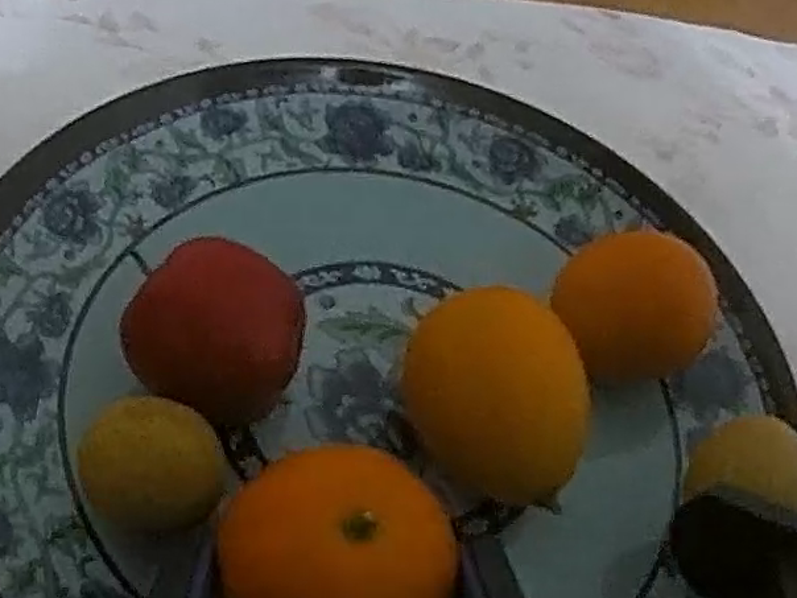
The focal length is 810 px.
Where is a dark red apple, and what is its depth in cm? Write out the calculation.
Position in the image: (213, 333)
Edges: (143, 284), (292, 376)
Span in the image = sqrt((292 - 143)^2 + (376 - 284)^2) = 175 px
True span ≈ 2.8 cm
Depth = focal length * true span / span in the image = 810 * 2.8 / 175 = 13.0 cm
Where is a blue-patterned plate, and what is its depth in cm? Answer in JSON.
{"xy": [396, 190], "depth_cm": 18.9}
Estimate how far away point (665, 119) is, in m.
0.237
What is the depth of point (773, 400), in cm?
15.3
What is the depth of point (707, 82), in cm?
25.8
